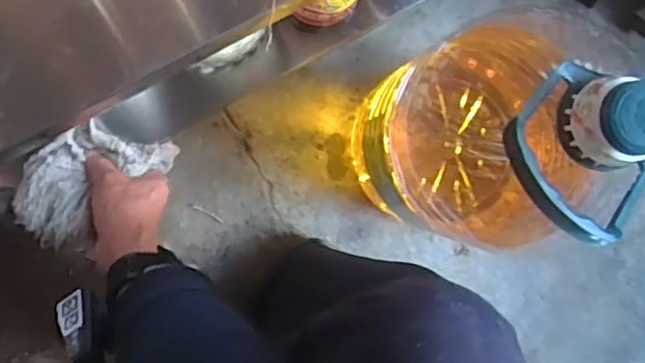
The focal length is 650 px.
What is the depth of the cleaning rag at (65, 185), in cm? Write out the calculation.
Endpoints: (162, 142), (58, 250)
Actual span ≈ 14.3 cm
Apparent span = √((162 - 58)² + (250 - 142)²) = 150 px
Distance = focal length × actual span / apparent span = 650 × 14.3 / 150 = 62.0 cm
